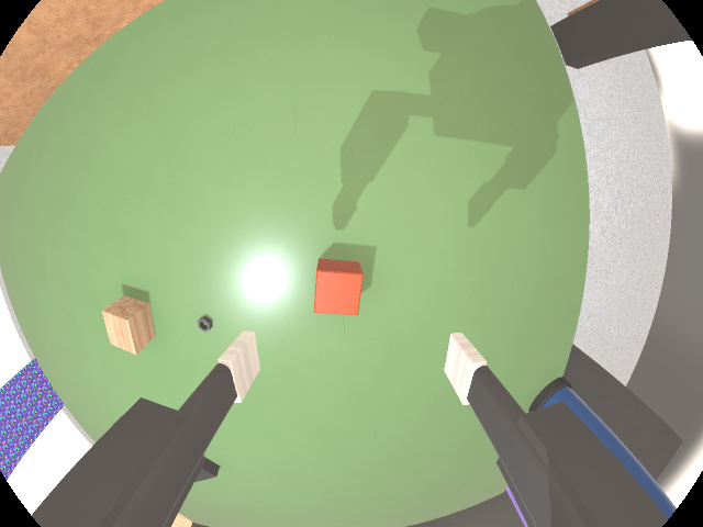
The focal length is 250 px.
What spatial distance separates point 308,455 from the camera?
28.4cm

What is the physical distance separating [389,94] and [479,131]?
0.086m

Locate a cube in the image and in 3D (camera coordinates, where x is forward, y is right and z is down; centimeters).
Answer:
(337,287), at (17.9, -1.0, 1.7)

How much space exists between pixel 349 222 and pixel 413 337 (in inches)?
5.01

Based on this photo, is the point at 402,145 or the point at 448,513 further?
the point at 448,513

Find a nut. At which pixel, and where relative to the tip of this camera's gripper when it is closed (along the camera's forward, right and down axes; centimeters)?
(202, 325), offset (10.9, -14.5, 2.1)

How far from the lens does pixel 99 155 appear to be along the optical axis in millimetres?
155

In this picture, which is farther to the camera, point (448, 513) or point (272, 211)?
point (448, 513)

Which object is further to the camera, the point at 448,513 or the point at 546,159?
the point at 448,513

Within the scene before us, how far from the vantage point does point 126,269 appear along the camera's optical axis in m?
0.193

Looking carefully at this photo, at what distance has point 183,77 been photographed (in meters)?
0.149

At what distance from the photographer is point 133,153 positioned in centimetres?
16.3

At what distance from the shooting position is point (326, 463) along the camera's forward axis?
293 millimetres

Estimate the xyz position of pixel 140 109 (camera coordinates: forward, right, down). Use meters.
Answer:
(0.151, -0.203, -0.148)

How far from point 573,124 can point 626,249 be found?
8.315 feet

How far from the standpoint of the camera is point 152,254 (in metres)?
0.192

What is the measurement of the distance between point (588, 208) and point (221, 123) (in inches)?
16.07

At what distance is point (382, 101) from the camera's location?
6.86 inches

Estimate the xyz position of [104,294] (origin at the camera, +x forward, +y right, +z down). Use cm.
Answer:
(19.7, -29.2, 3.7)
